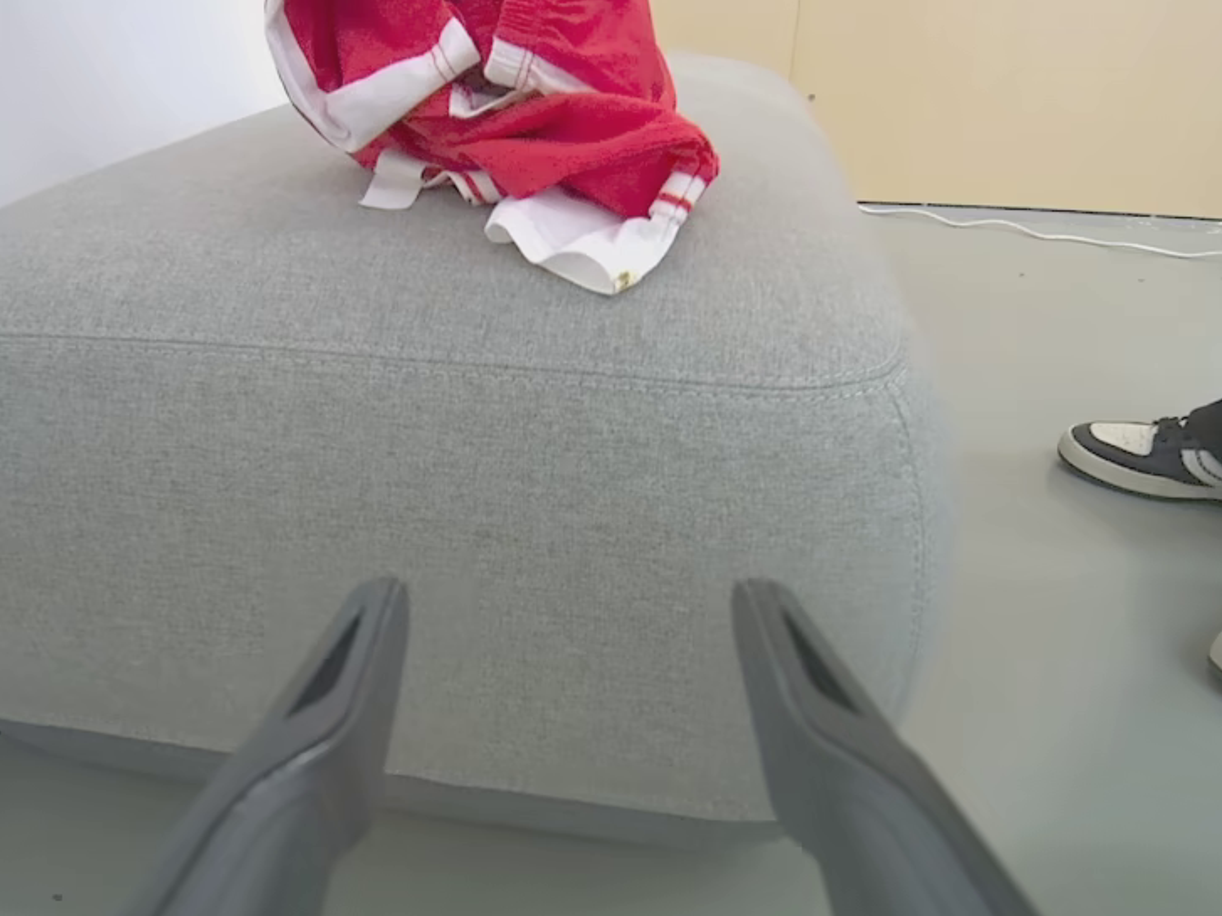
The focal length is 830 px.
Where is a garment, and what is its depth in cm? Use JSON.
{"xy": [471, 68], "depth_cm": 33.2}
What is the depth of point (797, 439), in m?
0.30
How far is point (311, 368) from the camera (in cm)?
31.2
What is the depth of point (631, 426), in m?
0.30
